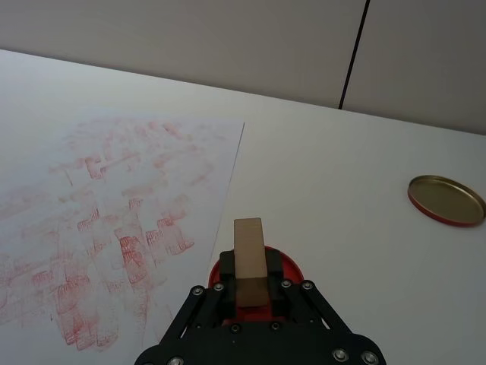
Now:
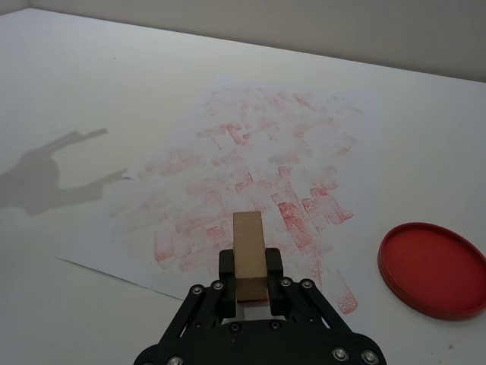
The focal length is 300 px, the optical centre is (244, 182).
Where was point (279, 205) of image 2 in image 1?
[121, 240]
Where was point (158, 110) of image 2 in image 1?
[10, 145]
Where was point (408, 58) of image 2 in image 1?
[276, 87]
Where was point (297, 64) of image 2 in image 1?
[174, 93]
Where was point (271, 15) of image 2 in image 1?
[149, 46]
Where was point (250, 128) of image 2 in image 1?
[109, 161]
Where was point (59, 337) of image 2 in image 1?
out of view
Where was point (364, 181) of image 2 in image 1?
[212, 207]
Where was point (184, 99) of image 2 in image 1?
[44, 132]
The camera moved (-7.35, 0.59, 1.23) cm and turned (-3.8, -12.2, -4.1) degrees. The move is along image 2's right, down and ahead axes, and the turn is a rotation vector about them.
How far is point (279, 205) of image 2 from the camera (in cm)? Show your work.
Same point in image 1: (121, 240)
Lens distortion: small
With the camera's turn undone = (121, 240) rotated by (3.8, 12.2, 4.1) degrees = (189, 211)
Disparity in x = 189 - 279 = -90 px
Pixels from centre = 189 - 244 = -55 px
Depth = (focal length · move right - pixels from centre · move ahead) / disparity = (300 · (-7.35) - (-55) · 1.23) / (-90) = (-2205 - (-67.65)) / (-90) = -2137.35 / (-90) = 23.7 cm
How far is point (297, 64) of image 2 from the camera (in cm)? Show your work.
Same point in image 1: (174, 93)
Lens distortion: small
With the camera's turn undone = (174, 93) rotated by (3.8, 12.2, 4.1) degrees = (245, 71)
Disparity in x = 245 - 297 = -52 px
Pixels from centre = 245 - 244 = 1 px
Depth = (focal length · move right - pixels from centre · move ahead) / disparity = (300 · (-7.35) - 1 · 1.23) / (-52) = (-2205 - 1.23) / (-52) = -2206.23 / (-52) = 42.4 cm
